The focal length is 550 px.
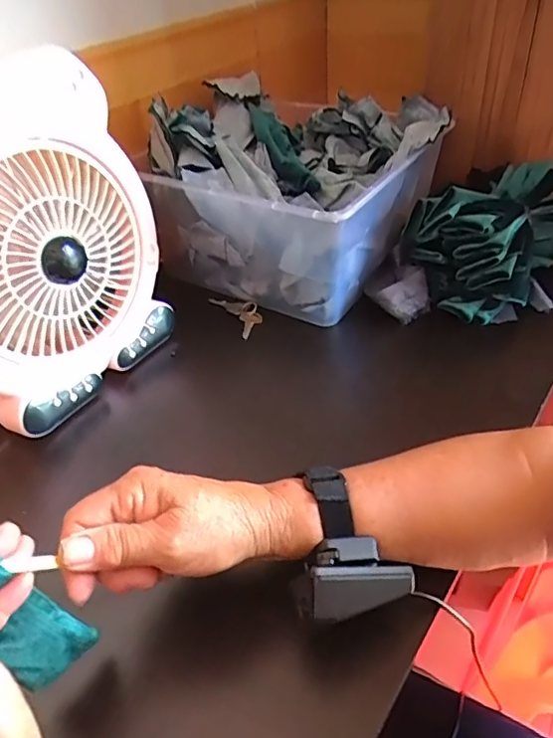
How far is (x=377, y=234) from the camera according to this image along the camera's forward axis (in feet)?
1.954

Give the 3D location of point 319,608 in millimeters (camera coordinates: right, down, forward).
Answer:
(24, 132, 304)

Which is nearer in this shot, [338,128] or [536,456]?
[536,456]

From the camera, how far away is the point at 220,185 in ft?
1.892

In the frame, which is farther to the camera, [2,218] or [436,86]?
[436,86]

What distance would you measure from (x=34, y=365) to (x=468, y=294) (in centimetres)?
43.5

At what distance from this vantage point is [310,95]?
3.193ft

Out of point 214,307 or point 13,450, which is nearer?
point 13,450

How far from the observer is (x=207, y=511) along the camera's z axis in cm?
31.0

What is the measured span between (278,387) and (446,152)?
0.360 m

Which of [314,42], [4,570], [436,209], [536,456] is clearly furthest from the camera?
[314,42]

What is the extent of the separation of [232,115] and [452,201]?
0.275 metres

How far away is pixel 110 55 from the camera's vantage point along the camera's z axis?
0.606m

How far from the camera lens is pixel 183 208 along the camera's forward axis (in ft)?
1.945

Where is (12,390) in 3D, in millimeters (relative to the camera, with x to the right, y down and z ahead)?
(-223, 18, 465)

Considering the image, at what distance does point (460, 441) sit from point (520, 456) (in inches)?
1.53

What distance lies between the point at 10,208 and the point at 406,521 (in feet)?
1.204

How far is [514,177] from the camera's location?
2.061ft

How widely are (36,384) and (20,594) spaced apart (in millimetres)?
242

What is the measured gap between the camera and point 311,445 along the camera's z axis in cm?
60.9

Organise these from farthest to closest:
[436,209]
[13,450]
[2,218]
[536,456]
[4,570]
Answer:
1. [436,209]
2. [13,450]
3. [2,218]
4. [536,456]
5. [4,570]

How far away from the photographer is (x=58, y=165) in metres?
0.448

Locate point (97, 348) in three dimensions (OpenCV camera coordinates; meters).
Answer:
(-0.171, -0.020, 0.528)
